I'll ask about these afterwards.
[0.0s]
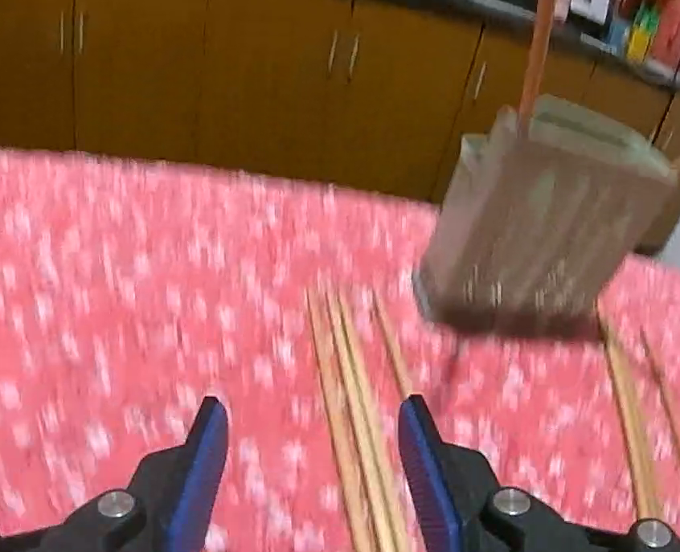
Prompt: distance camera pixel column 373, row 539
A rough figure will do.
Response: 19cm.

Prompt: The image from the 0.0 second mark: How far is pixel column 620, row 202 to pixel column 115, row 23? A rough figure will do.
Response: 131cm.

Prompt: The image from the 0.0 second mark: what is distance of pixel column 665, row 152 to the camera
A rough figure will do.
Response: 153cm.

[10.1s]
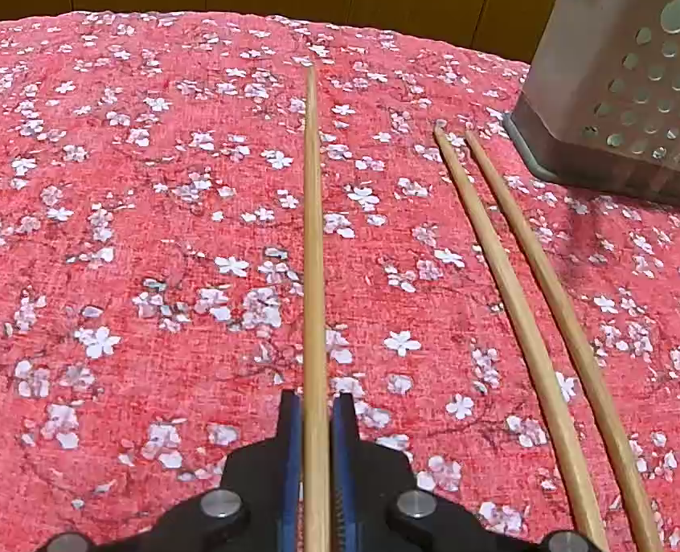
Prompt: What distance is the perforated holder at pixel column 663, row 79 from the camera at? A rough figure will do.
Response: 18cm.

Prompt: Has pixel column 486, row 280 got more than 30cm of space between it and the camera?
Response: No.

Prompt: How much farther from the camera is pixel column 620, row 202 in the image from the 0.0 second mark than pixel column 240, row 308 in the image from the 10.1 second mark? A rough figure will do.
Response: 11cm.

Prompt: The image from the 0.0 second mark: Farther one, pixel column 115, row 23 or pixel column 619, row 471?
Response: Pixel column 115, row 23.

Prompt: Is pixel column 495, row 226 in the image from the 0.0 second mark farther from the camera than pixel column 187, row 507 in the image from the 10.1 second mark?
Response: Yes.

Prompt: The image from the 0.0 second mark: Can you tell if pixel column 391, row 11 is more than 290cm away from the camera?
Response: No.

